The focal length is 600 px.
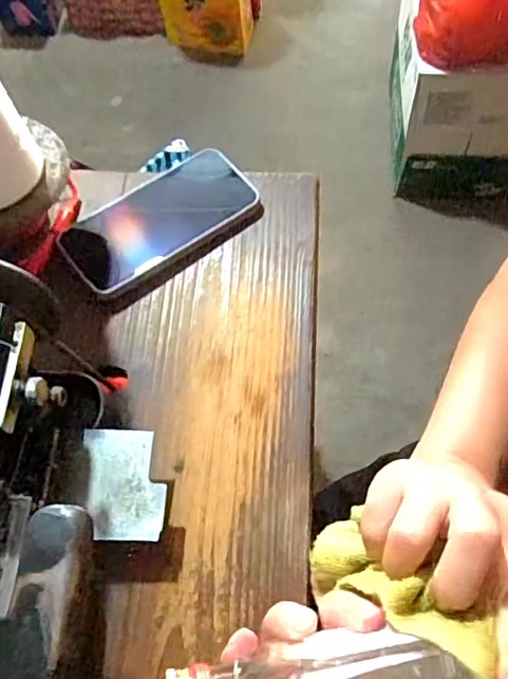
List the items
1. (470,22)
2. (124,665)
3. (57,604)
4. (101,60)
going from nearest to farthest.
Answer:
(57,604) < (124,665) < (470,22) < (101,60)

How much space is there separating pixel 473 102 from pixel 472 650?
1.229 meters

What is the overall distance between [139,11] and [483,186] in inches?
38.85

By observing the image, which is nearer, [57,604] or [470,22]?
[57,604]

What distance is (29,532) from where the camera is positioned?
285 millimetres

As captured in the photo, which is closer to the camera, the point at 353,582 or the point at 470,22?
the point at 353,582

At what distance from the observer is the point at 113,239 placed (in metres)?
0.509

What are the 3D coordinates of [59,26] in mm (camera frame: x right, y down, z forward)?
(-503, -815, 1780)

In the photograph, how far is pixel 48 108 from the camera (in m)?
1.512

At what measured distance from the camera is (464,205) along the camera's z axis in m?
1.451

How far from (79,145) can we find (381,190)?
73.4 centimetres

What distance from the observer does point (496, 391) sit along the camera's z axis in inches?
16.20

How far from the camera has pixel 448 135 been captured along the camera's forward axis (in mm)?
1310

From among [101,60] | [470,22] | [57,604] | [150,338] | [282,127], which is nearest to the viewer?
[57,604]

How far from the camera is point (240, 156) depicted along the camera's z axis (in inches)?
57.94

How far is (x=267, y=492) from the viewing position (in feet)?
1.289

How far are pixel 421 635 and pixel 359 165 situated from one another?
1.355 m

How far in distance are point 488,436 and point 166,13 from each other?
154.2cm

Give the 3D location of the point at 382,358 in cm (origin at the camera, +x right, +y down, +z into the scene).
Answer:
(28.8, 5.0, 128.4)

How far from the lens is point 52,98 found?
4.979 feet

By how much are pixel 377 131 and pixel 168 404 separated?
1255mm

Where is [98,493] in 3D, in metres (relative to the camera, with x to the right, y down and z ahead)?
(-0.093, 0.097, 0.370)

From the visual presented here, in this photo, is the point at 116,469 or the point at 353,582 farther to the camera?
the point at 116,469
